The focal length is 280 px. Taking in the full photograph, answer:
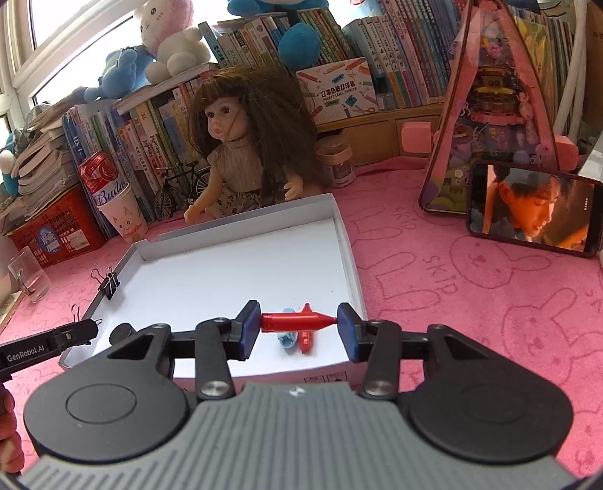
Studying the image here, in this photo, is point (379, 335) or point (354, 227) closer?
point (379, 335)

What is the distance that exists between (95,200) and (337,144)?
1.427 ft

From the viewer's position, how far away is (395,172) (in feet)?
1.414

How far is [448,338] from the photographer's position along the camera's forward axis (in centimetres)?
7.9

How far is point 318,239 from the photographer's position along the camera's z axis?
1.055ft

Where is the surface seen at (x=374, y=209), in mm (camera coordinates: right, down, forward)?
(98, -40, 352)

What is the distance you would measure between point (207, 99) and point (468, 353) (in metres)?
0.382

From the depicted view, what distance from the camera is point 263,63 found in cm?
42.9

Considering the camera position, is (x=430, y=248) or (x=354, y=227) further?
(x=354, y=227)

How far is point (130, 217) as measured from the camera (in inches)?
17.88

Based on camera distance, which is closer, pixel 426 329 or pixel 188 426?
pixel 188 426

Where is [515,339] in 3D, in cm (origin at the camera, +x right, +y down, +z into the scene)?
(16.2, 7.4, 15.3)

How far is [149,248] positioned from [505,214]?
0.459m

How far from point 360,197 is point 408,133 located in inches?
4.56

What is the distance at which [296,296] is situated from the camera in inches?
10.13

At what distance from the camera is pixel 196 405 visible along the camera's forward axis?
0.170 feet

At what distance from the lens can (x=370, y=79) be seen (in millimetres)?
392

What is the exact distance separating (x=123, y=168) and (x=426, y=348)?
585mm

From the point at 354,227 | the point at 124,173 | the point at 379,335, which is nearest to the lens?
the point at 379,335

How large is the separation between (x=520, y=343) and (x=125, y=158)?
0.648 m

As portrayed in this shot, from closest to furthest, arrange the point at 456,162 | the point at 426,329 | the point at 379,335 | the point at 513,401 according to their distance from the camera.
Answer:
the point at 513,401, the point at 379,335, the point at 426,329, the point at 456,162

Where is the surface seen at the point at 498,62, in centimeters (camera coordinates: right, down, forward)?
(19.4, -17.2, 17.7)

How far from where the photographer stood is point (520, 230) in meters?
0.221
